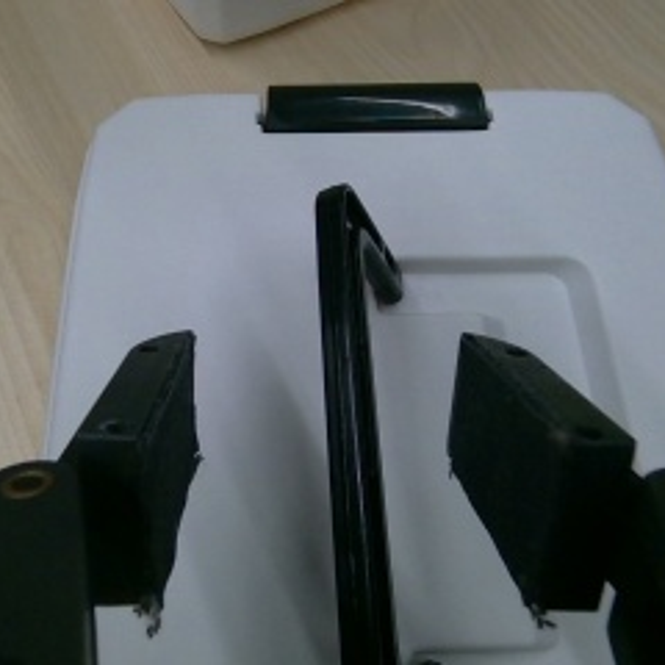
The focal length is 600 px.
### distance from camera to the black latch @ (372,109)?
17.9 cm

### What's the end-to-end length of the black latch @ (372,109)?
6.7 cm

### distance camera the lid @ (234,209)
17.2 cm

### For a 3 cm opening, is the black latch @ (372,109) narrow enough? Yes or no?
yes

